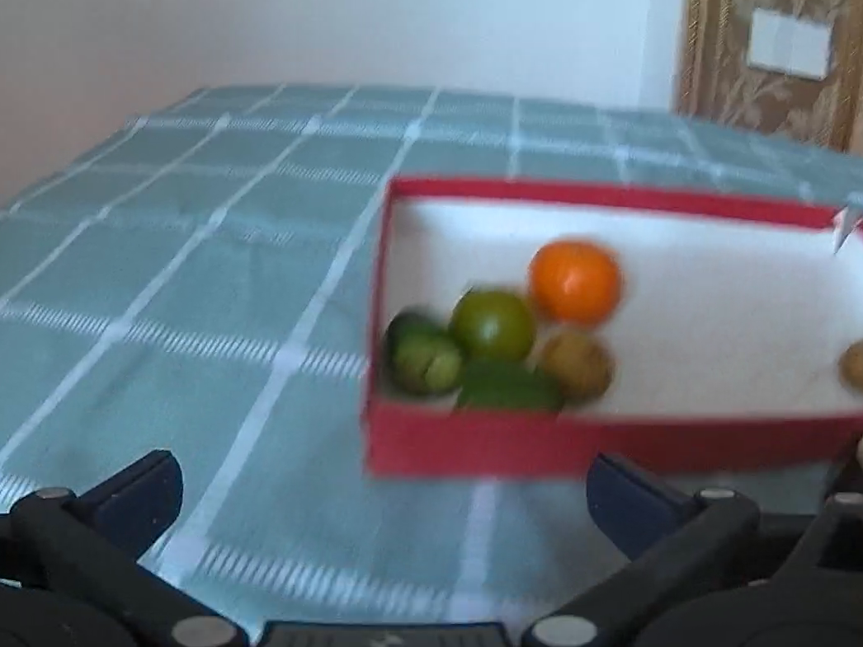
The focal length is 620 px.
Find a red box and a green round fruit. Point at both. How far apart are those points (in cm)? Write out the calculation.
Red box: at (747, 296), depth ~ 29.8 cm
Green round fruit: at (491, 322), depth ~ 23.2 cm
Gap in the image plane ~ 16.0 cm
Depth gap = 29.8 - 23.2 = 6.6 cm
Total distance = sqrt(gap in the image plane**2 + depth gap**2) = sqrt(16.0**2 + 6.6**2) = 17.3 cm
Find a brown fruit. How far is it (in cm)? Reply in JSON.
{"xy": [582, 367], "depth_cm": 21.6}
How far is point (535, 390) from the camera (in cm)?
19.5
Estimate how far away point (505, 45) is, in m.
0.823
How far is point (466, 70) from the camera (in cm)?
83.9
